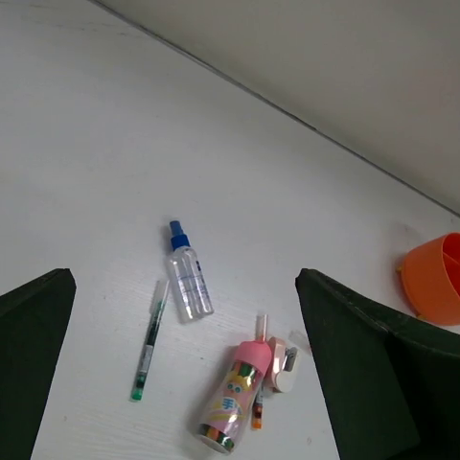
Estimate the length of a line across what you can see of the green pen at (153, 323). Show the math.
Real size ≈ 13.9 cm
Edges: (136, 399), (164, 280)
Apparent size = √((164 - 136)² + (399 - 280)²) = 122 px
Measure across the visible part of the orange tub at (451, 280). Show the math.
Real size ≈ 14.1 cm
Edges: (443, 235), (459, 323)
Apparent size = √((459 - 443)² + (323 - 235)²) = 89 px
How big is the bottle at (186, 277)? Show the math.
Real size ≈ 12.4 cm
Edges: (170, 222), (198, 317)
Apparent size = √((198 - 170)² + (317 - 222)²) = 99 px
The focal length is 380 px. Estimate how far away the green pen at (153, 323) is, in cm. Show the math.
Distance = focal length · real size / apparent size = 380 · 13.9 / 122 = 43.3 cm
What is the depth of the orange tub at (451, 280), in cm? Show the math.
Distance = focal length · real size / apparent size = 380 · 14.1 / 89 = 60.2 cm
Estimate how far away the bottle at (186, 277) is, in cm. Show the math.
Distance = focal length · real size / apparent size = 380 · 12.4 / 99 = 47.6 cm
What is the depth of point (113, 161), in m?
0.501
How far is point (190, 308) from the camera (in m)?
0.450
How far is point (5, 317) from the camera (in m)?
0.098
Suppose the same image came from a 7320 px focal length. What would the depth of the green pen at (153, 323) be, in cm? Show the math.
Distance = focal length · real size / apparent size = 7320 · 13.9 / 122 = 834.0 cm
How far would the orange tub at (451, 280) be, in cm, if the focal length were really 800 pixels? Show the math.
Distance = focal length · real size / apparent size = 800 · 14.1 / 89 = 126.7 cm
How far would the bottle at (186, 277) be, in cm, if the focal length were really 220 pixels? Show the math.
Distance = focal length · real size / apparent size = 220 · 12.4 / 99 = 27.6 cm
